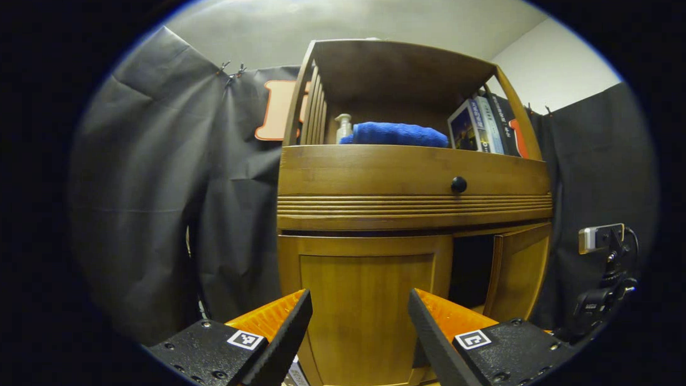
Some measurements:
How far apart are the spot at 359,77 and the spot at 293,142 in real space, point to point? (in millimeters)
=> 438 mm.
Find a blue towel and give the pixel.
=> 397,133
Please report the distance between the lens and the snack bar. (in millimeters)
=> I can't spot any snack bar.
In this picture, how far from the camera is the spot at 358,105? (in millimeters)
=> 710 mm.
Do you see a round black knob anywhere?
=> Yes.
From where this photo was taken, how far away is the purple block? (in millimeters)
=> This image doesn't seem to have a purple block in it.
Where in the image do you see the shoe cabinet, and how far from the camera (in millimeters)?
=> 412,185, 276 mm
